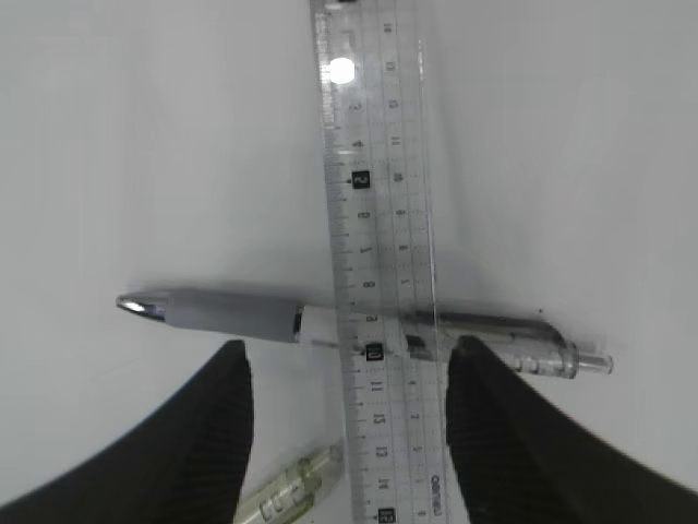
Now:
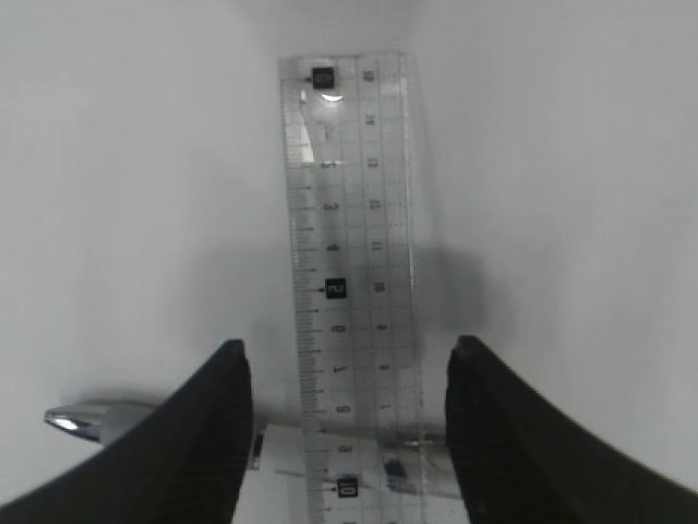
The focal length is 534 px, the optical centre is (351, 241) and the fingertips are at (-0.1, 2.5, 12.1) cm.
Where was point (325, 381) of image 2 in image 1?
[353, 260]
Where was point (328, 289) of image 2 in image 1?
[355, 181]
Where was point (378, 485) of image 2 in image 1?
[400, 350]
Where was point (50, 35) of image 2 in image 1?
out of view
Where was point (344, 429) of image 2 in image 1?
[370, 302]
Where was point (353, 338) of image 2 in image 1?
[376, 223]
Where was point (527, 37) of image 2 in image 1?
out of view
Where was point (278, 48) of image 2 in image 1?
out of view
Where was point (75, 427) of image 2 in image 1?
[142, 309]
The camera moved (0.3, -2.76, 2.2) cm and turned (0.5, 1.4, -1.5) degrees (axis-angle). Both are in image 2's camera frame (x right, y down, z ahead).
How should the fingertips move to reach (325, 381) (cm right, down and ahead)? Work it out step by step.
Match in image 1: (353, 260)
Lens distortion: small
Corrected for the turn = (353, 260) rotated by (-0.5, -1.4, 1.5) degrees = (339, 265)
Parallax in y = 265 − 381 = -116 px
Pixels from centre = 265 − 241 = 24 px
Depth = (focal length × move down − pixels from centre × move ahead) / parallax = (534 × (-2.76) − 24 × 2.2) / (-116) = (-1473.84 − 52.8) / (-116) = -1526.64 / (-116) = 13.2 cm
Right of the camera = (x − centre x) × depth / focal length = (325 − 351) × 13.2 / 534 = -0.6 cm
Down from the camera = (y − centre y) × depth / focal length = (381 − 241) × 13.2 / 534 = 3.5 cm
Offset = (right, down, depth) − fingertips = (-0.6, 3.5, 13.2) − (-0.1, 2.5, 12.1) = (-0.5, 1.0, 1.1) cm
Between the fingers? maybe
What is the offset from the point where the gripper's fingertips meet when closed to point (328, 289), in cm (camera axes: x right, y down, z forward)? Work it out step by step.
Match in image 1: (355, 181)
Lens distortion: small
Corrected for the turn = (355, 181) rotated by (-0.5, -1.4, 1.5) degrees = (343, 186)
Parallax in y = 186 − 289 = -103 px
Pixels from centre = 186 − 241 = -55 px
Depth = (focal length × move down − pixels from centre × move ahead) / parallax = (534 × (-2.76) − (-55) × 2.2) / (-103) = (-1473.84 − (-121)) / (-103) = -1352.84 / (-103) = 13.1 cm
Right of the camera = (x − centre x) × depth / focal length = (328 − 351) × 13.1 / 534 = -0.6 cm
Down from the camera = (y − centre y) × depth / focal length = (289 − 241) × 13.1 / 534 = 1.2 cm
Offset = (right, down, depth) − fingertips = (-0.6, 1.2, 13.1) − (-0.1, 2.5, 12.1) = (-0.5, -1.3, 1.0) cm
Between the fingers? maybe
